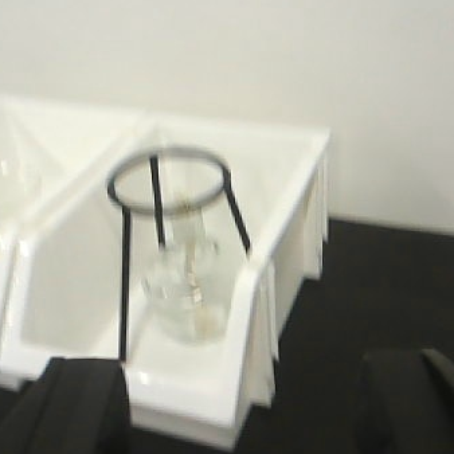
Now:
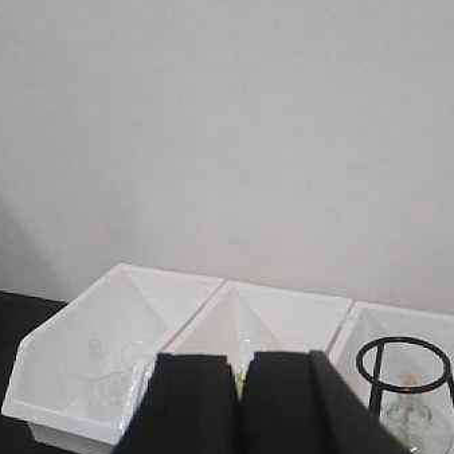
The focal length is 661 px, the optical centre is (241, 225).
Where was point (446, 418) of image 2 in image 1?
[232, 250]
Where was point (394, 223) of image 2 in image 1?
[202, 9]
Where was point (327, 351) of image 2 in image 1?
[96, 174]
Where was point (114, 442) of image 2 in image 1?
out of view
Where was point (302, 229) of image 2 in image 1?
[94, 24]
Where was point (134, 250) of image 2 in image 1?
out of view
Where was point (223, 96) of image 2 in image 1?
out of view
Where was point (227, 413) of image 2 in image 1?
on the gripper
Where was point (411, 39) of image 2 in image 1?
out of view
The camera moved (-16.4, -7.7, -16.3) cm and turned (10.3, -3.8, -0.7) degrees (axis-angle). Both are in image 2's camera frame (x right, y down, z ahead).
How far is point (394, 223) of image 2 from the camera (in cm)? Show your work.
Same point in image 1: (202, 9)
Lens distortion: small
Without the rotation = (202, 9) rotated by (-10.3, 3.8, 0.7) degrees = (249, 135)
Shift in x = 249 - 394 = -145 px
Pixels from centre = 249 - 241 = 8 px
Depth = (focal length * move right - pixels from centre * move ahead) / shift = (661 * (-16.4) - 8 * (-16.3)) / (-145) = (-10840.4 - (-130.4)) / (-145) = -10710 / (-145) = 73.9 cm
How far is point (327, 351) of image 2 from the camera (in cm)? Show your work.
Same point in image 1: (96, 174)
Lens distortion: small
Without the rotation = (96, 174) rotated by (-10.3, 3.8, 0.7) degrees = (141, 292)
Shift in x = 141 - 327 = -186 px
Pixels from centre = 141 - 241 = -100 px
Depth = (focal length * move right - pixels from centre * move ahead) / shift = (661 * (-16.4) - (-100) * (-16.3)) / (-186) = (-10840.4 - 1630) / (-186) = -12470.4 / (-186) = 67.0 cm
